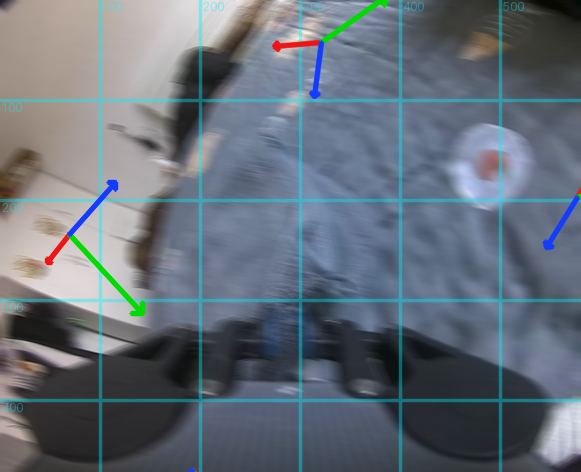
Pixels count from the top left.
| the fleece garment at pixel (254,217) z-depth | 285 mm |
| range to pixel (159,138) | 1877 mm |
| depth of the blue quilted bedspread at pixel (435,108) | 199 mm |
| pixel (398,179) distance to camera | 214 mm |
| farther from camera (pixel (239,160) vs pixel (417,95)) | pixel (239,160) |
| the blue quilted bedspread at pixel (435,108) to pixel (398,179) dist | 83 mm |
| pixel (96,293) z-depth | 1698 mm |
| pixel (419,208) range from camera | 191 mm |
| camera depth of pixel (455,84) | 183 mm |
